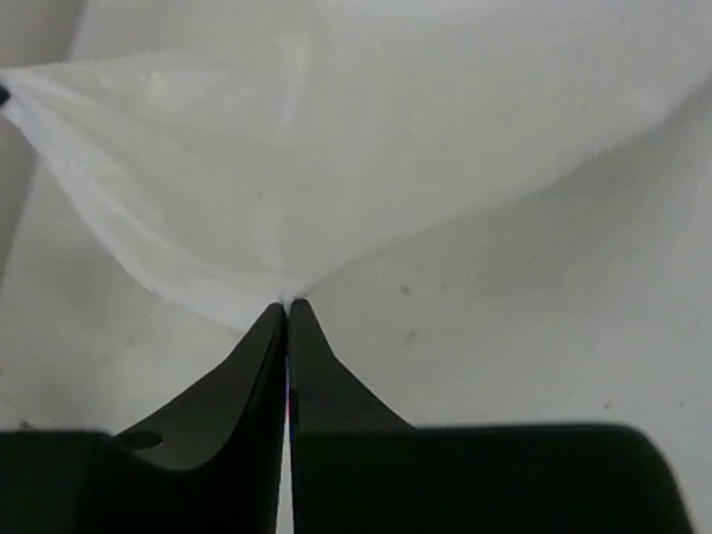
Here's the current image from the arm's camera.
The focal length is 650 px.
Quick one: depth of the surface at (423, 391)? Give it in mm. Number only.
342
I'd like the distance from the camera to the surface at (36, 371). Give it in mm. Number only.
584
I need to know if the surface at (376, 185) is closer than 200 mm to the camera.
No
What depth would a depth sensor at the camera report for the surface at (216, 61)? Give it in mm. Number only.
479
please estimate depth for the surface at (665, 103)
Give it in mm. Number only.
292
Check whether the distance from the camera to the surface at (283, 147) exceeds 600 mm.
No
Along the viewing direction, how far away is the surface at (386, 315)? Give it in mm. Number only.
363
